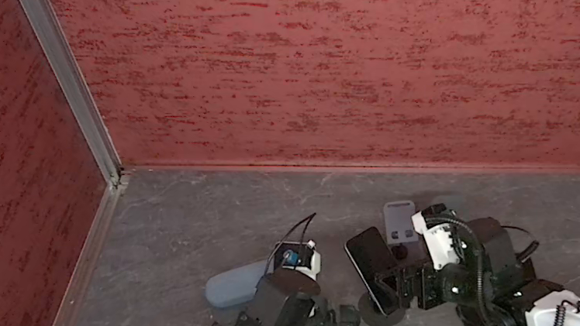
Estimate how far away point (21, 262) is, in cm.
94.4
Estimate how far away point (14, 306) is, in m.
0.920
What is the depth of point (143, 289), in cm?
104.1
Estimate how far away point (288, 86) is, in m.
1.090
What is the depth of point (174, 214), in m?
1.156
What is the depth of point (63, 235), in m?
1.082
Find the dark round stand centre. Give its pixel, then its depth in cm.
(369, 310), 97.8 cm
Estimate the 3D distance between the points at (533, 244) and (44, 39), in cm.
89.5
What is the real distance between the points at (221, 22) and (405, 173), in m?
0.492
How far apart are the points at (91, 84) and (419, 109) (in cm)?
64.7
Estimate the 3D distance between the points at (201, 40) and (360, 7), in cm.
29.5
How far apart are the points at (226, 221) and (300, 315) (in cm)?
58.2
